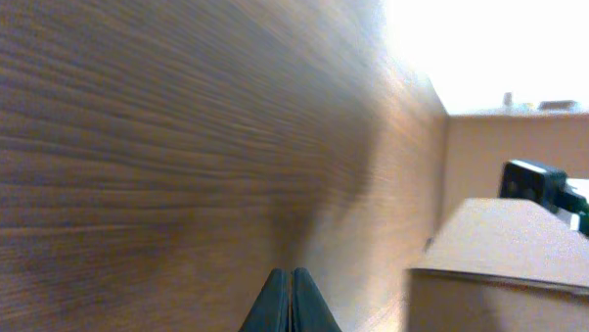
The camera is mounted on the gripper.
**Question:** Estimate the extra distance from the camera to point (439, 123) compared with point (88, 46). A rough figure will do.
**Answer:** Close to 63cm.

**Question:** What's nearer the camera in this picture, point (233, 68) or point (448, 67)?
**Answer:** It's point (233, 68).

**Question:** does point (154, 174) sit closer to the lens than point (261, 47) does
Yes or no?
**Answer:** Yes.

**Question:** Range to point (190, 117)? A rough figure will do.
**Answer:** Looks like 14cm.

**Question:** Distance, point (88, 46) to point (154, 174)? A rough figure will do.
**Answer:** About 5cm apart.

